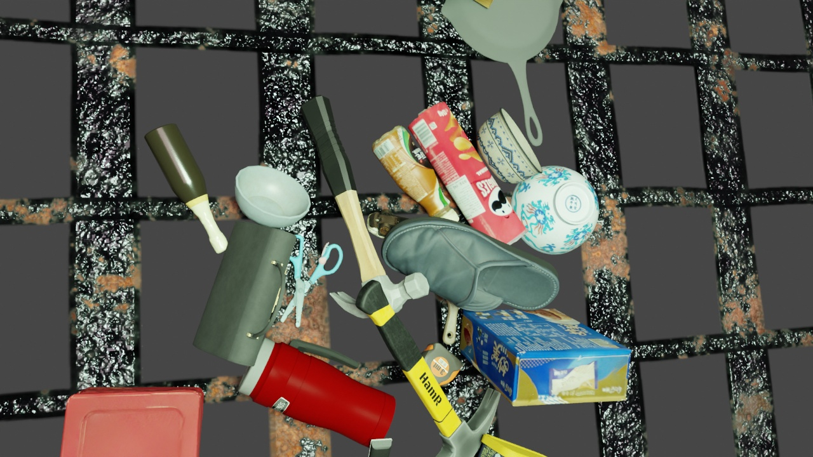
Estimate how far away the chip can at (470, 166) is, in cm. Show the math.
Edge pixels: (424, 109), (510, 244)
Actual span across the line of sight ≈ 24.0 cm
Span in pixels = √((510 − 424)² + (244 − 109)²) = 160 px
Focal length ≈ 580 px
Distance = focal length × actual span ÷ span in pixels = 580 × 24.0 ÷ 160 = 87.0 cm
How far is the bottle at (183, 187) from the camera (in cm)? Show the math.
Edge pixels: (158, 127), (223, 252)
Actual span across the line of sight ≈ 19.2 cm
Span in pixels = √((223 − 158)² + (252 − 127)²) = 141 px
Distance = focal length × actual span ÷ span in pixels = 580 × 19.2 ÷ 141 = 79.0 cm
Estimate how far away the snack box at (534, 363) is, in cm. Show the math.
Edge pixels: (461, 350), (631, 350)
Actual span across the line of sight ≈ 23.2 cm
Span in pixels = 631 − 461 = 170 px
Distance = focal length × actual span ÷ span in pixels = 580 × 23.2 ÷ 170 = 79.2 cm
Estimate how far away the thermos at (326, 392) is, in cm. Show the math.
Edge pixels: (250, 367), (389, 429)
Actual span across the line of sight ≈ 20.8 cm
Span in pixels = √((389 − 250)² + (429 − 367)²) = 152 px
Distance = focal length × actual span ÷ span in pixels = 580 × 20.8 ÷ 152 = 79.4 cm
